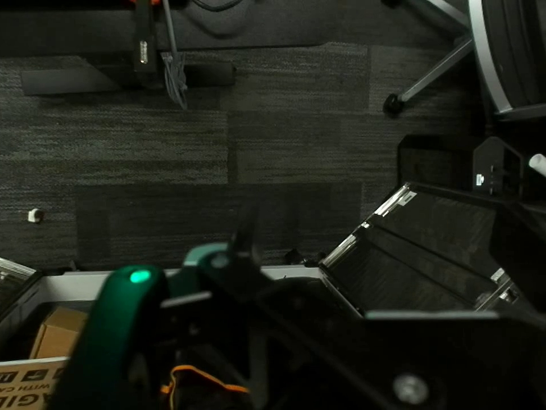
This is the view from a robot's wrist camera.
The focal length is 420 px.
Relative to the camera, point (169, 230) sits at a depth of 127 cm.
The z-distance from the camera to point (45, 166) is 118 cm.
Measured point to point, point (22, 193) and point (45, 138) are 17 cm apart.
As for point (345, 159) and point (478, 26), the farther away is point (345, 159).
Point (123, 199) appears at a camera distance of 123 cm.
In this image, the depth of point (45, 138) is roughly 117 cm.
